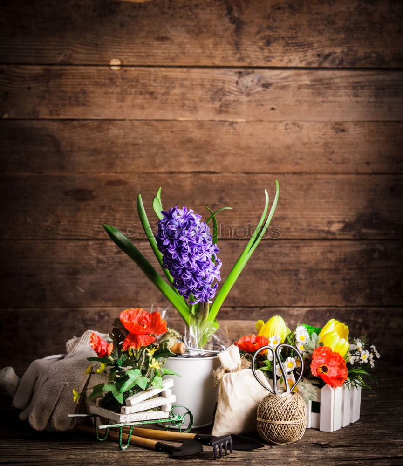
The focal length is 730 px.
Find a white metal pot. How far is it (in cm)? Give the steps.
Pixel: (194, 387)
Endpoints: (188, 358), (204, 426)
Span in pixels = √((204 - 188)² + (426 - 358)²) = 70 px
Actual span ≈ 12.0 cm
Depth = focal length × actual span / span in pixels = 730 × 12.0 / 70 = 125.1 cm
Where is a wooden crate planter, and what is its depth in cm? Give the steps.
Pixel: (140, 405)
Endpoints: (91, 414), (175, 397)
Span in pixels = √((175 - 91)² + (414 - 397)²) = 86 px
Actual span ≈ 13.6 cm
Depth = focal length × actual span / span in pixels = 730 × 13.6 / 86 = 115.4 cm
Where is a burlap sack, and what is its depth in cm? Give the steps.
Pixel: (238, 402)
Endpoints: (228, 433), (249, 368)
Span in pixels = √((249 - 228)² + (433 - 368)²) = 68 px
Actual span ≈ 11.4 cm
Depth = focal length × actual span / span in pixels = 730 × 11.4 / 68 = 122.4 cm
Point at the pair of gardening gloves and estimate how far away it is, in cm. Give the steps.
Pixel: (56, 387)
Endpoints: (29, 424), (97, 333)
Span in pixels = √((97 - 29)² + (424 - 333)²) = 114 px
Actual span ≈ 19.5 cm
Depth = focal length × actual span / span in pixels = 730 × 19.5 / 114 = 124.9 cm
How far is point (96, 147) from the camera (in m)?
1.645
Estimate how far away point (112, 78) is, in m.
1.654
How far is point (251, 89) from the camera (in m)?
1.667
